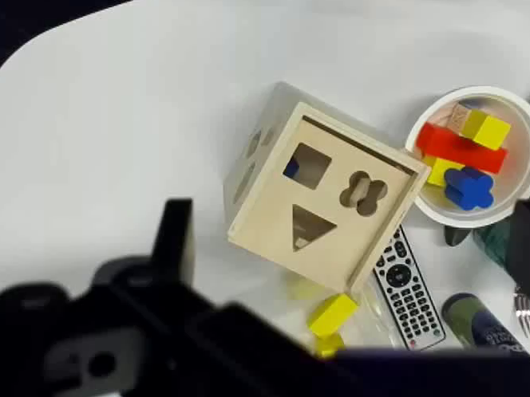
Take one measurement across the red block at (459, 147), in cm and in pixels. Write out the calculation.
Real span ≈ 9.7 cm
Edge pixels: (418, 136), (503, 160)
Span in the image = √((503 − 418)² + (160 − 136)²) = 88 px
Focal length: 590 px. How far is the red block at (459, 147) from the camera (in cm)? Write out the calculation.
Distance = focal length × real span ÷ span in the image = 590 × 9.7 ÷ 88 = 65.0 cm
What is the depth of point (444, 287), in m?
0.715
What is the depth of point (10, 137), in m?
0.645
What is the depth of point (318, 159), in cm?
55.8
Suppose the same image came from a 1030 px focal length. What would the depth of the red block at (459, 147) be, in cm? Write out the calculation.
Distance = focal length × real span ÷ span in the image = 1030 × 9.7 ÷ 88 = 113.5 cm
